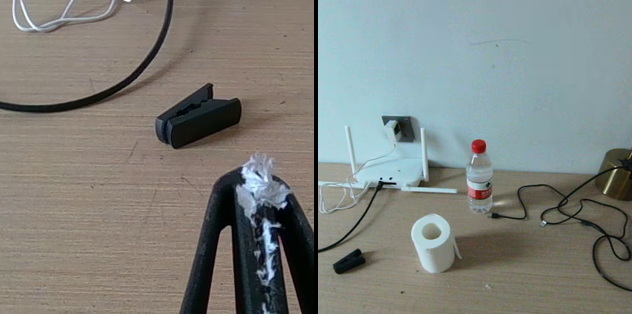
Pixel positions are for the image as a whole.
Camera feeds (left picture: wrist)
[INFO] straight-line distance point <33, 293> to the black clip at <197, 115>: 16.2 centimeters
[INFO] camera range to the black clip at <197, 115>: 35.5 centimeters
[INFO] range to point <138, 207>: 32.5 centimeters
